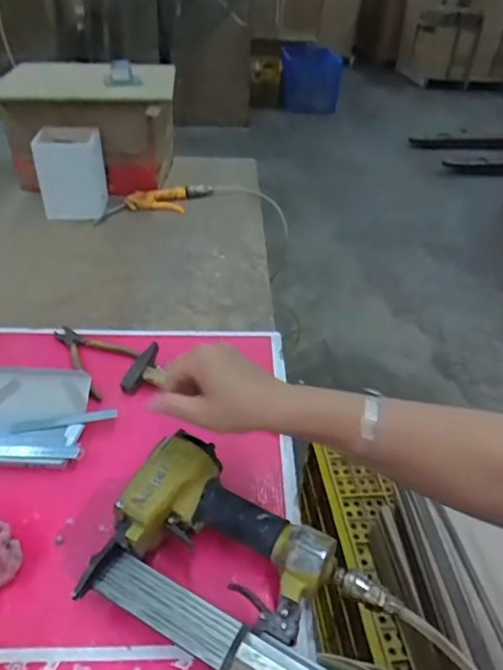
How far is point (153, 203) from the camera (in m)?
1.026
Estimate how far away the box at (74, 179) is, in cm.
99.4
